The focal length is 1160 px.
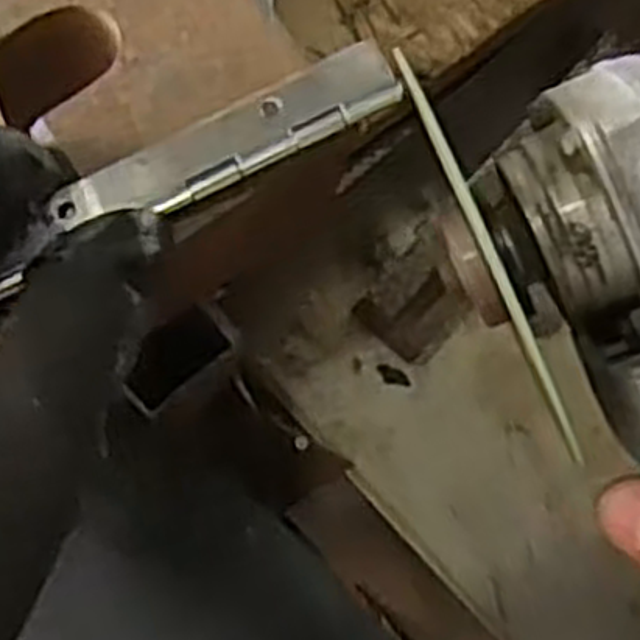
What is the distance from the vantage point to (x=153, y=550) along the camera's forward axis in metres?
0.311

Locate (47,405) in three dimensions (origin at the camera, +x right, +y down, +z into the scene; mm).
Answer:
(-46, 14, 192)

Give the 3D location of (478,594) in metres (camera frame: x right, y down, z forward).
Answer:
(0.055, 0.097, 0.414)

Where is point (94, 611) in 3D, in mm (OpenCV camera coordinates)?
(-59, 75, 297)

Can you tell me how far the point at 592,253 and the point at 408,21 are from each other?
0.407ft

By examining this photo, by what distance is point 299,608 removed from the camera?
0.316 m

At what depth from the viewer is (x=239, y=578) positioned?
1.027 ft

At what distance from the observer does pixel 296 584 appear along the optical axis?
32.1 cm

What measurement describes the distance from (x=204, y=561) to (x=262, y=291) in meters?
0.136

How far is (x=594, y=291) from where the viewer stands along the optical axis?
25.2cm

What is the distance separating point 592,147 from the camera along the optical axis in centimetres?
23.9

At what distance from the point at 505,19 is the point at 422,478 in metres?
0.164

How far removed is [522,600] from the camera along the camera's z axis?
41.4 centimetres

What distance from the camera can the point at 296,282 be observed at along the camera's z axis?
42.8 centimetres

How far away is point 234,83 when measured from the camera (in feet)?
0.865
